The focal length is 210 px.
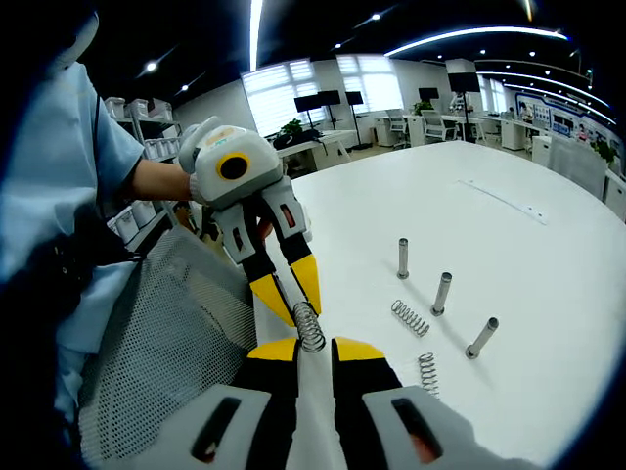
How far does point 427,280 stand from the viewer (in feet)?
0.81

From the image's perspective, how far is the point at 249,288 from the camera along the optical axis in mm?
362

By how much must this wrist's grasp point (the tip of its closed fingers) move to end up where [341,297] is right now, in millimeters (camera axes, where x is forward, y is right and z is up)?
(143, 29, -12)

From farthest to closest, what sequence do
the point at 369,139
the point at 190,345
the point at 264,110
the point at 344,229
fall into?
the point at 369,139
the point at 264,110
the point at 344,229
the point at 190,345

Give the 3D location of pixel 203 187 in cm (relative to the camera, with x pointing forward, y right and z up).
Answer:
(15.7, -9.9, 4.8)

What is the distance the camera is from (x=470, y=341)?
0.520 ft

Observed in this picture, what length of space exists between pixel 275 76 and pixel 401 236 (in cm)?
460.3

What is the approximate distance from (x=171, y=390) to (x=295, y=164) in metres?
3.48

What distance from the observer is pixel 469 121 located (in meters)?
2.33

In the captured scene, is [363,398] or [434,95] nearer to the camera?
[363,398]

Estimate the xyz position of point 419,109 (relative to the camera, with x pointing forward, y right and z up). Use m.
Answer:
(2.901, 1.896, 2.469)

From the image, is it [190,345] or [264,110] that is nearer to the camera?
[190,345]

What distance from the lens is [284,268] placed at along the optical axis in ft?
1.15

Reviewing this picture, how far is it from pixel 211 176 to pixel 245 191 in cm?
3.8

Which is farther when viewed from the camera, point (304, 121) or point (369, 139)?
point (369, 139)

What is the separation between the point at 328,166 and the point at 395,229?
8.697 ft

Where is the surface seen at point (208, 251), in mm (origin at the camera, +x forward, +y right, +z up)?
(309, -179, -15)

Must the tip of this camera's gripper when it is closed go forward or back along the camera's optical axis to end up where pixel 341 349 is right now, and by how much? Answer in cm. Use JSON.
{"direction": "back", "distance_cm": 3.3}

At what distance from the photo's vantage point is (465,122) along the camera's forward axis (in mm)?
2289

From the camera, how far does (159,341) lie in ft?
0.51

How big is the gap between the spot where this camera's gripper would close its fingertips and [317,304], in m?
0.04

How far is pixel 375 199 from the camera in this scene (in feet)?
1.59

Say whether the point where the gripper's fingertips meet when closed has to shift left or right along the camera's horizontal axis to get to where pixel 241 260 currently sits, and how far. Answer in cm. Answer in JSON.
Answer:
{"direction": "left", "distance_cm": 7.0}

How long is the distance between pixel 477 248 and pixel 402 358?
222mm

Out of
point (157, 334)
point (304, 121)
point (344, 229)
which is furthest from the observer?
point (304, 121)

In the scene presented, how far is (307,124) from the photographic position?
3904mm

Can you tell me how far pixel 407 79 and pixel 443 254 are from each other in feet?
18.67
